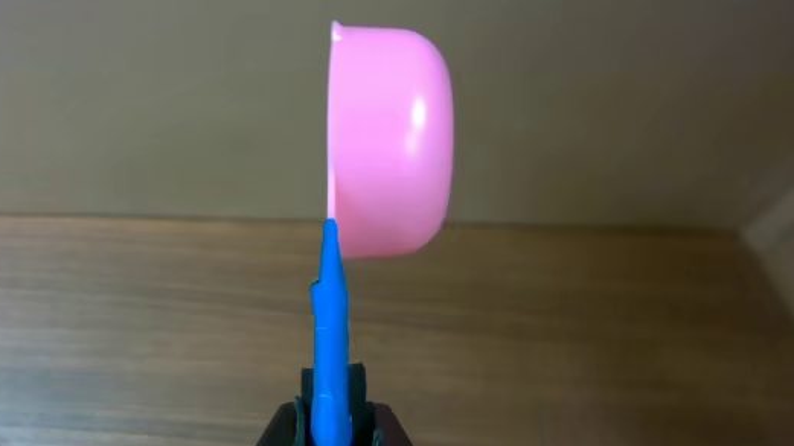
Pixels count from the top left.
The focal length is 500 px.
Query: The pink scoop — how wide is it in reality?
[A] 3.4 centimeters [B] 1.6 centimeters [C] 0.8 centimeters [D] 0.4 centimeters
Result: [A]
Query: What would the pink scoop measure tip to tip?
[A] 33.2 centimeters [B] 6.5 centimeters [C] 11.2 centimeters [D] 19.2 centimeters
Result: [B]
Query: Give me the range from the camera to the pink scoop.
[A] 13.2 centimeters [B] 52.9 centimeters [C] 26.4 centimeters
Result: [A]
